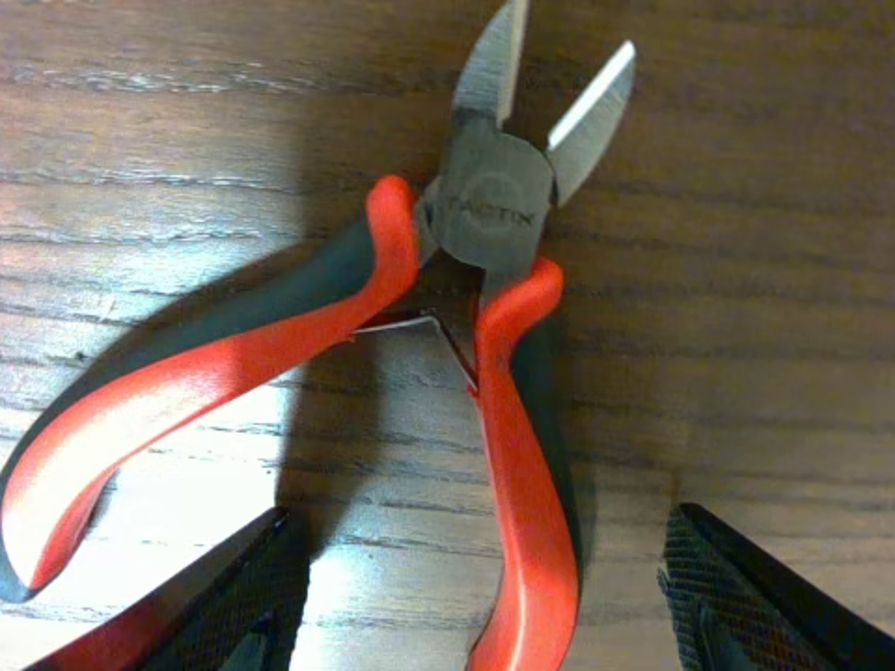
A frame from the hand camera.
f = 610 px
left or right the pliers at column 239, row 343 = left
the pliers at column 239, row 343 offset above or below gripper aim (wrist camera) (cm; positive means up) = +3.9
